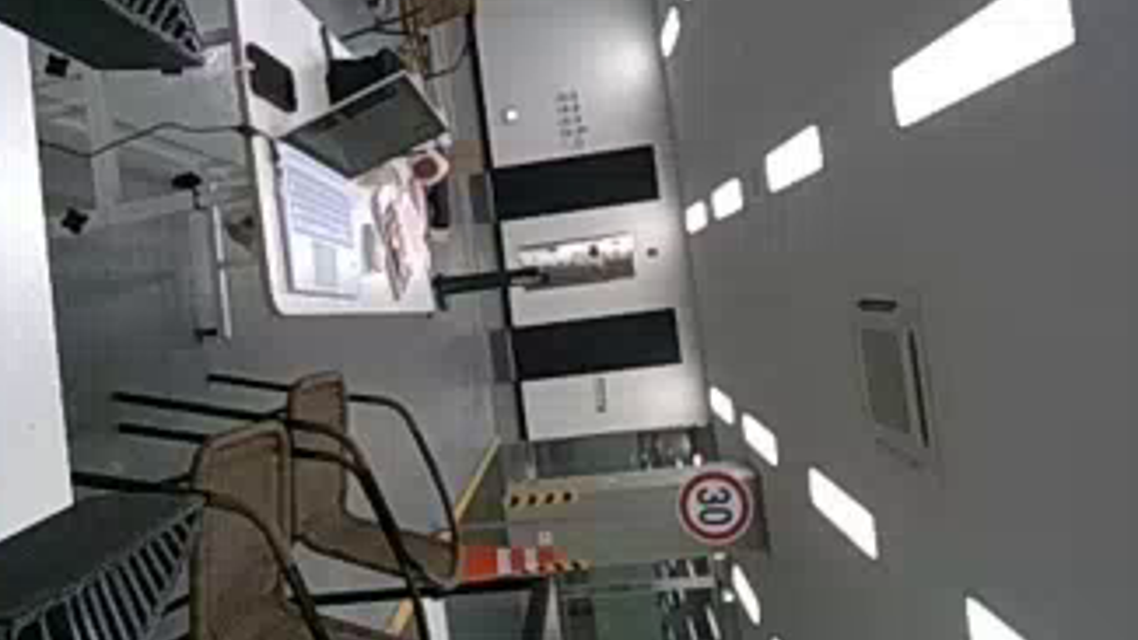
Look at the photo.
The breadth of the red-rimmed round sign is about 42 centimeters.
